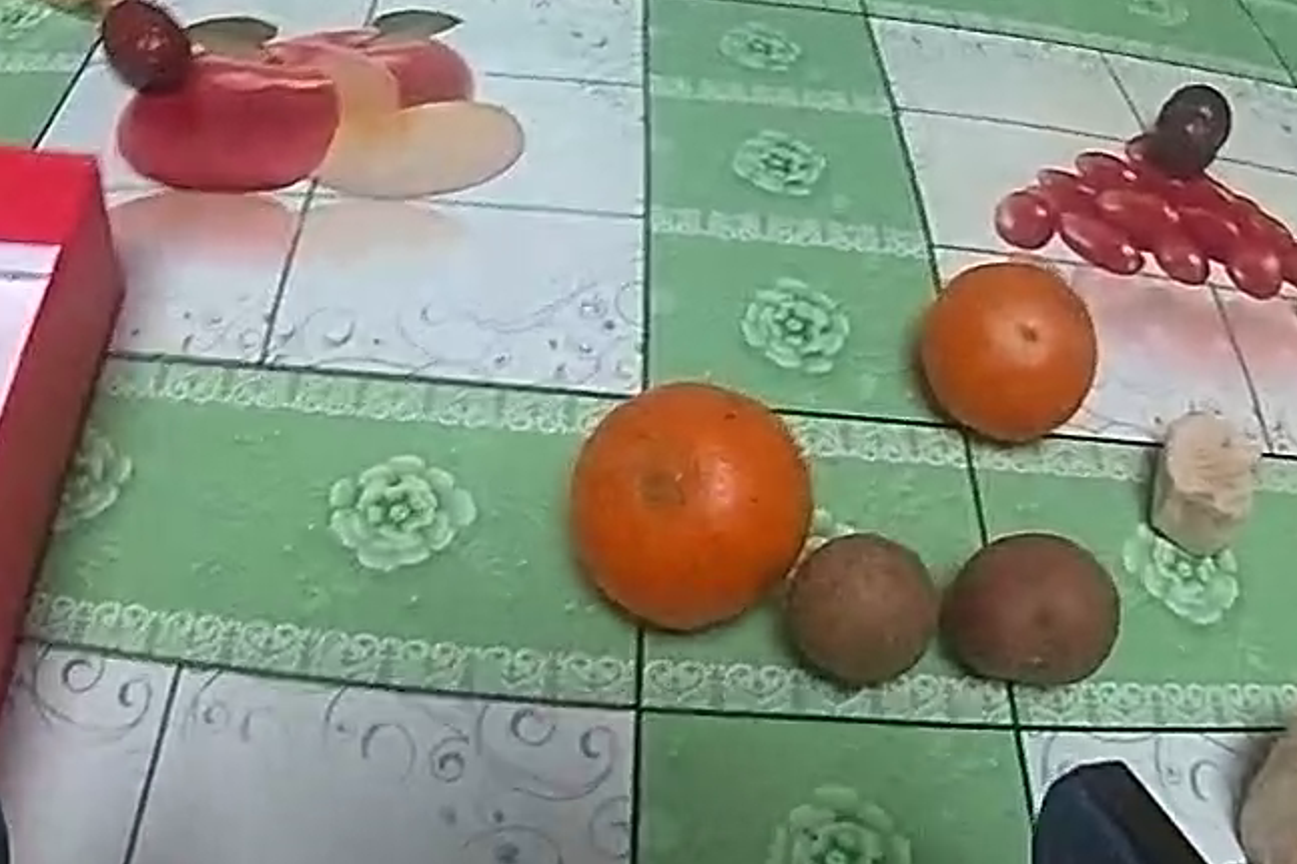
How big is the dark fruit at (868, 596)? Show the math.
Physical span ≈ 2.1 cm
Edges: (824, 674), (899, 544)
Span in the image = √((899 - 824)² + (674 - 544)²) = 150 px
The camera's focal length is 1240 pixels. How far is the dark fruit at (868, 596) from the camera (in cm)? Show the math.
Distance from the camera = focal length × physical span / span in the image = 1240 × 2.1 / 150 = 17.4 cm
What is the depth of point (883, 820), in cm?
16.0
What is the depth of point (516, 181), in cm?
25.0
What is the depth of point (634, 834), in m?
0.159
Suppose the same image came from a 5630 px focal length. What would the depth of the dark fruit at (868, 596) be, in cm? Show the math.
Distance from the camera = focal length × physical span / span in the image = 5630 × 2.1 / 150 = 78.8 cm
